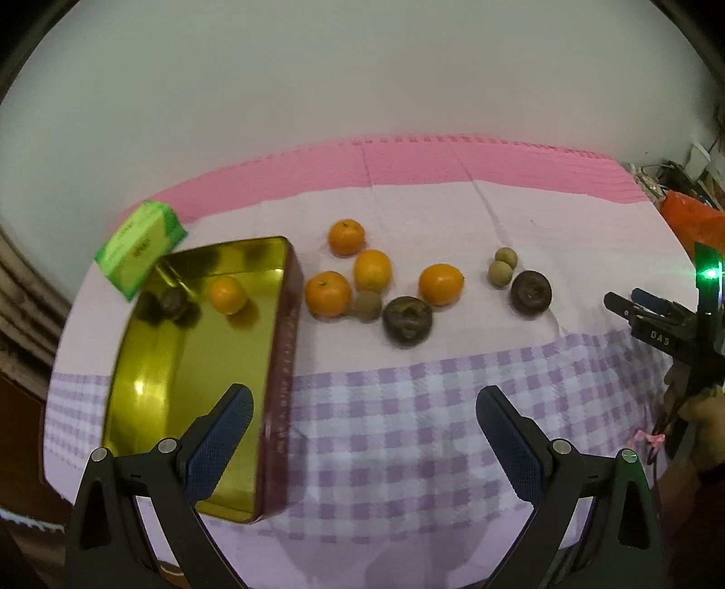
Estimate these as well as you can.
Looking at this photo, what's the depth of the spot at column 581, row 327? ~220 mm
Work out how far the spot at column 228, row 112 is from the camera's viewpoint. ~340 mm
Find the distance between the spot at column 213, row 476 and the camera. ~66 mm
In this picture, how far from the camera is the spot at column 323, row 256? ~288 mm
Depth of the spot at column 566, row 164 from the viewer? ~379 mm
Compute the depth of the spot at column 445, row 137 in camera coordinates. ~422 mm
